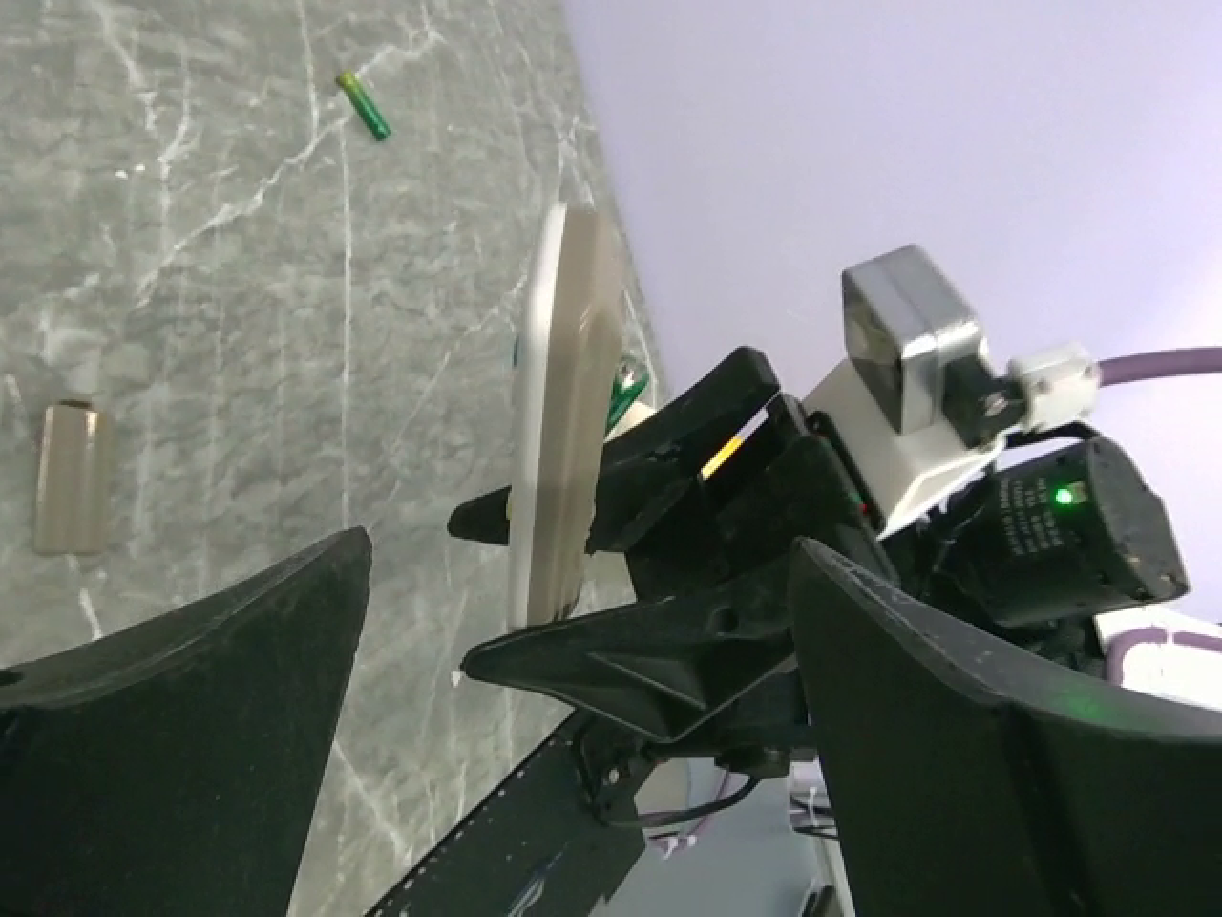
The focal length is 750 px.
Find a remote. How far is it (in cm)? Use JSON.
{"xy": [564, 383], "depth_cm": 15.9}
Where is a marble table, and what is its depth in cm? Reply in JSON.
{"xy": [230, 344], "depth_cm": 35.9}
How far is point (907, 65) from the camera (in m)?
0.678
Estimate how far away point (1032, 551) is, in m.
0.245
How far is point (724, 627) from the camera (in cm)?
21.7
